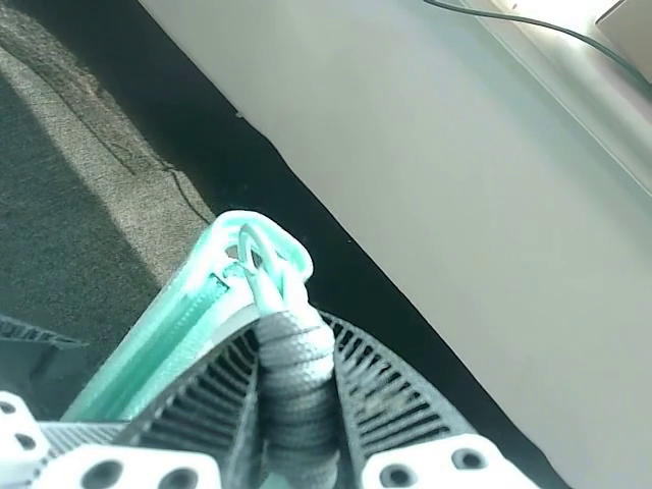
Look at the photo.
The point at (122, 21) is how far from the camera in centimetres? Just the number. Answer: 46.8
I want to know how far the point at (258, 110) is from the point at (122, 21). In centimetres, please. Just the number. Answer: 16.6
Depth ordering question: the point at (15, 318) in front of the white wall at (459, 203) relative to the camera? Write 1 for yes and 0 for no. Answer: 1
